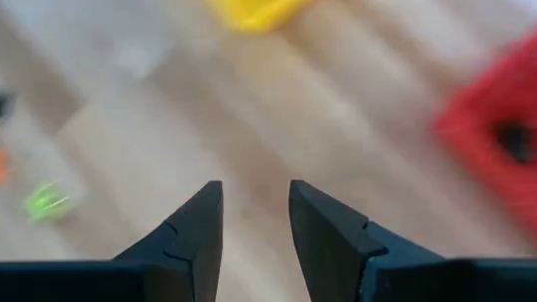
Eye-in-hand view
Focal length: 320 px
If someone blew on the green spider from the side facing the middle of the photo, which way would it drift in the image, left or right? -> Left
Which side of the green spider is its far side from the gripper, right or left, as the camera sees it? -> Left
